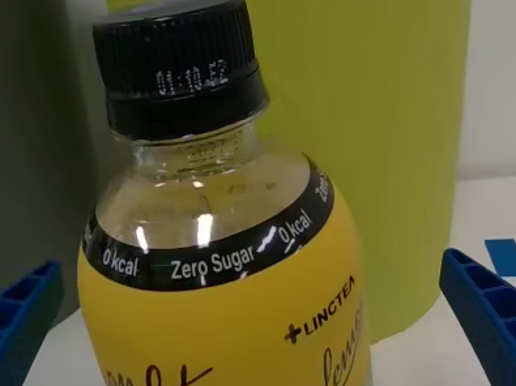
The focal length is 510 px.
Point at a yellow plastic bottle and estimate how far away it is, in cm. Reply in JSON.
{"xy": [235, 329], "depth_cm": 8.6}
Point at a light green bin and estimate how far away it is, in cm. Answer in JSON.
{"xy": [335, 94], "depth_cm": 21.2}
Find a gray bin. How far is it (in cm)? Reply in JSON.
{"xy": [0, 120], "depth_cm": 28.0}
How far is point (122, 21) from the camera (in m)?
0.087
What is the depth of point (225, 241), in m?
0.089
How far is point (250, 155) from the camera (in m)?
0.098
